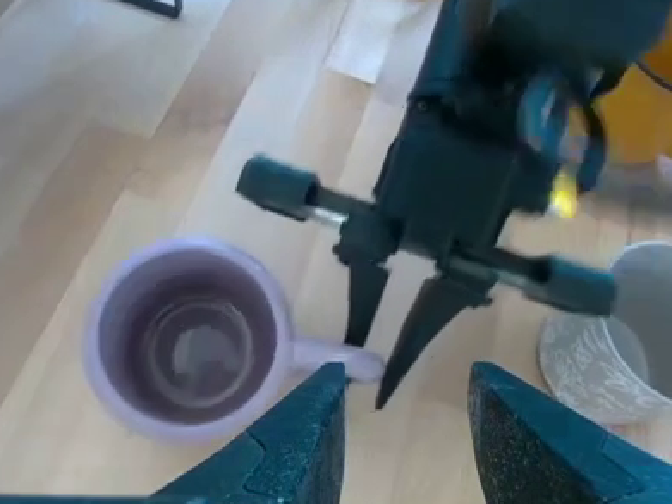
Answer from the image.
Q: Report the horizontal and vertical correction that brings the gripper in line with the yellow mug at x=655, y=109. Report lengths in inches. Roughly is fine.
A: 9 right, 2 up
Q: Give me the range from the camera to the pale mug at x=652, y=341. Report lengths in inches. Roughly is fine. Just the number.
A: 15
Q: Hey, is the lilac mug at x=195, y=351 within 5.1 inches of your fingertips right now?
A: No.
Q: How much more must the gripper move forward for its fingers to be level with the yellow mug at x=655, y=109 (inches)? Roughly is fine. Just the number.
A: 14
